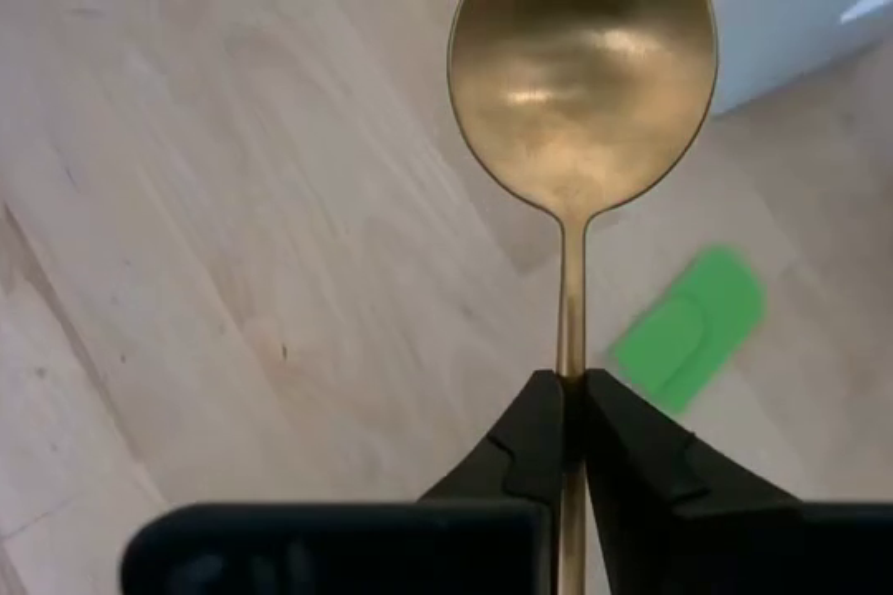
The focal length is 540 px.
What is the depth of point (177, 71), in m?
0.20
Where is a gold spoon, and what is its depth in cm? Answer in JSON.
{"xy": [582, 91], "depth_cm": 11.0}
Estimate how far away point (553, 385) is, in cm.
9.6
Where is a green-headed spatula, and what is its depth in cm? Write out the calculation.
Pixel: (687, 331)
Edge pixels: (658, 298), (726, 360)
Span in pixels = sqrt((726 - 658)^2 + (360 - 298)^2) = 92 px
True span ≈ 3.3 cm
Depth = focal length * true span / span in pixels = 540 * 3.3 / 92 = 19.4 cm
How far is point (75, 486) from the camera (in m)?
0.17
